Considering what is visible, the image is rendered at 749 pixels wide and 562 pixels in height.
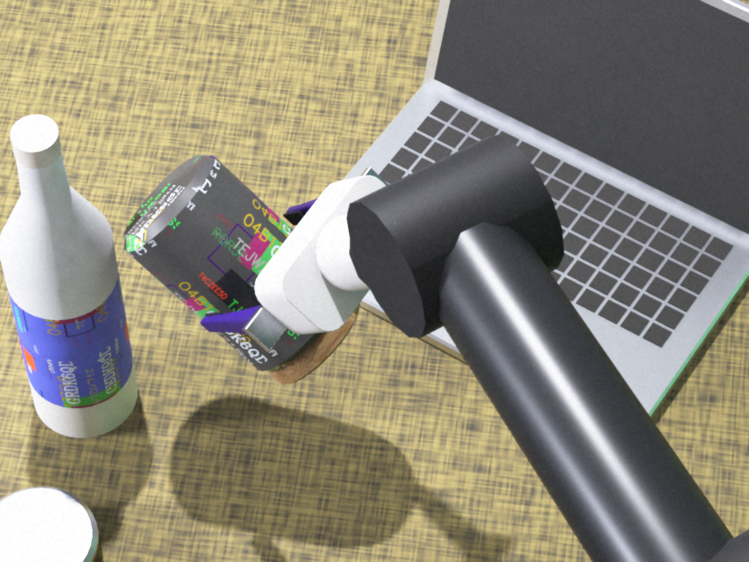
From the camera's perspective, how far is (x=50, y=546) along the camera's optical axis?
1.580 meters

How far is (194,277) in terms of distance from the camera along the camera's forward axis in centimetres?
150.4

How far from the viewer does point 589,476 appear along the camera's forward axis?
112.2 cm

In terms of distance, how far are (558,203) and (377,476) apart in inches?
10.80

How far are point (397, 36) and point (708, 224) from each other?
312 millimetres

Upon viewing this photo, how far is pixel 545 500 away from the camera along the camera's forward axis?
64.55 inches

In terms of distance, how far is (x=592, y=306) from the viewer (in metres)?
1.721

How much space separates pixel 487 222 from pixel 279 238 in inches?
12.15

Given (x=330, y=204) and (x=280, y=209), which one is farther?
(x=280, y=209)

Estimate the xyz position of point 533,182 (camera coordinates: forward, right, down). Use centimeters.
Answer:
(124.7, 8.6, -5.3)

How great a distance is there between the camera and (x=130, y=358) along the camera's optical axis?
164.9 centimetres

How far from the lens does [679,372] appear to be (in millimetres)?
1689

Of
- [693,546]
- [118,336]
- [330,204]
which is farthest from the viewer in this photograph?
[118,336]

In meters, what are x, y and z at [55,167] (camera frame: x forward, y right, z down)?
(1.464, -0.202, -0.072)

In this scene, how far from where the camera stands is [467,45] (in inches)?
71.10

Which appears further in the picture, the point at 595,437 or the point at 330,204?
the point at 330,204

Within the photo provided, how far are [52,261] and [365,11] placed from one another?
49.7cm
